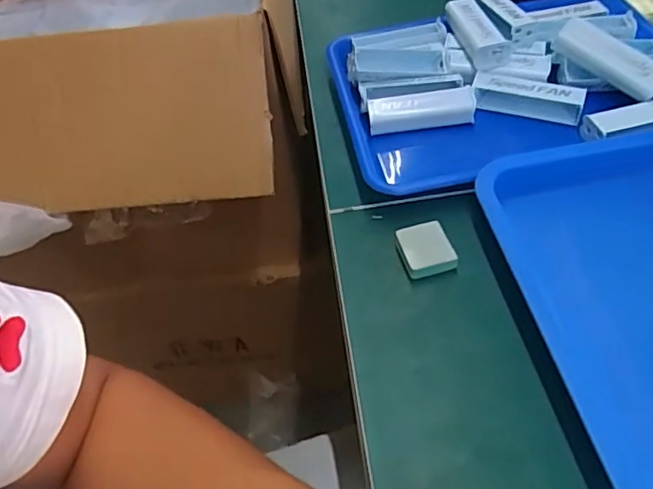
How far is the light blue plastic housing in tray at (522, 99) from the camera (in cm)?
53.8
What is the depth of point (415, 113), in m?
0.537
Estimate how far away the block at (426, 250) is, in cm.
44.1
